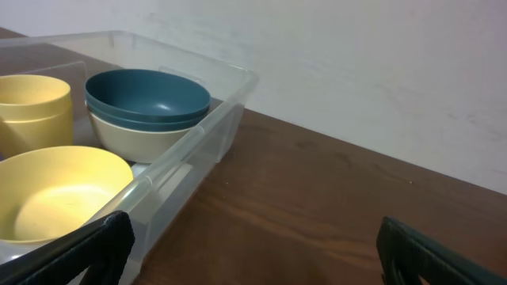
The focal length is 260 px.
Prompt: How far laterally do the gripper fingers have to travel to be aligned with the white bowl at <139, 146>? (Unit: cm) A rough figure will do.
Response: Left 14 centimetres.

Prompt: Which way to the yellow cup at <32, 117> from the tool tip, left or right?
Response: Left.

Prompt: What distance is the container at <71, 56> from the robot's fingertips? (Unit: cm) A rough figure will do.
Response: 40 centimetres.

Prompt: Compute the lateral displacement of the yellow bowl at <62, 180> from the center of the fingertips. (Unit: cm) A rough figure will do.
Response: Left 20 centimetres.

Prompt: Can you tell how far the yellow bowl at <62, 180> is from the camera? (Unit: cm) A rough figure will do.
Response: 26 centimetres.

Prompt: The yellow cup at <32, 117> — depth? (Unit: cm) A rough figure will do.
Response: 25 centimetres.

